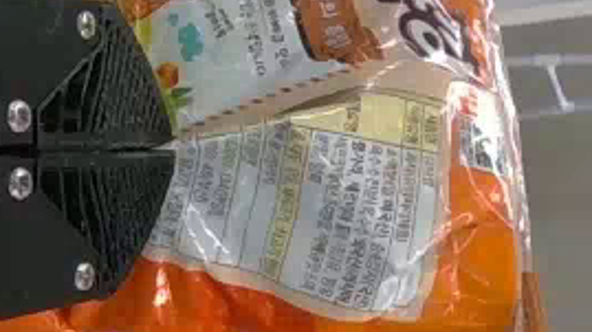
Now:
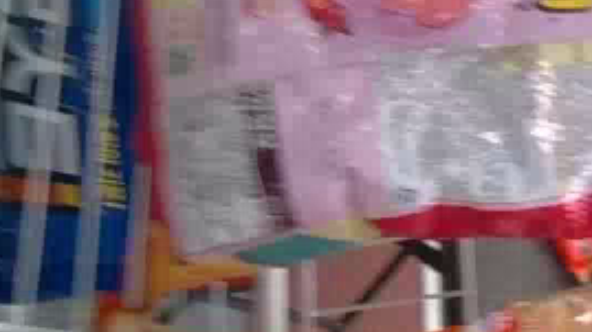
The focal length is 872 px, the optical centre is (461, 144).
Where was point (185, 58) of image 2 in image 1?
out of view
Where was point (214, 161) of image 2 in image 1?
out of view
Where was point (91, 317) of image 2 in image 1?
out of view
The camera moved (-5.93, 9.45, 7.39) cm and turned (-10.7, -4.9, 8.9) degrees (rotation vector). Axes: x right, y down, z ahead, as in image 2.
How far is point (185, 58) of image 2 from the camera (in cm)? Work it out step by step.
Same point in image 1: out of view, so can't triangulate
Estimated depth ≈ 30.4 cm
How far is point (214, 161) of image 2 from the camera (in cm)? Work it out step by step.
Same point in image 1: out of view, so can't triangulate
Estimated depth ≈ 29.8 cm
